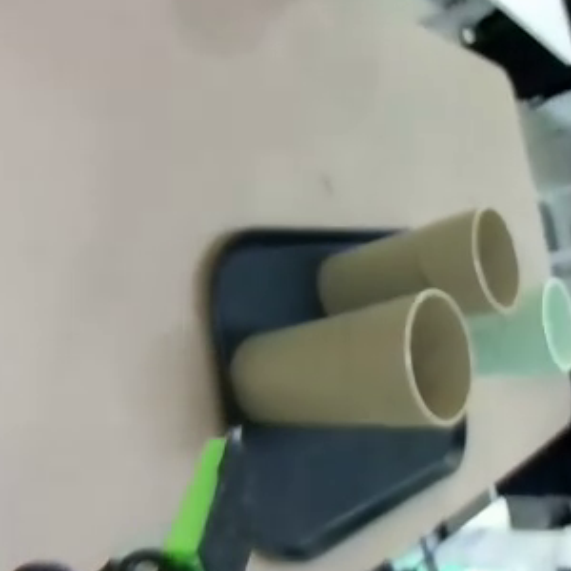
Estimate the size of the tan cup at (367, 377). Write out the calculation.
True span ≈ 16.7 cm
Edge pixels: (243, 410), (469, 350)
Apparent span = √((469 - 243)² + (410 - 350)²) = 234 px
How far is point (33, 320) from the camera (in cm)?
36.7
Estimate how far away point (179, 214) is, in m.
0.49
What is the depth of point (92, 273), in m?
0.41
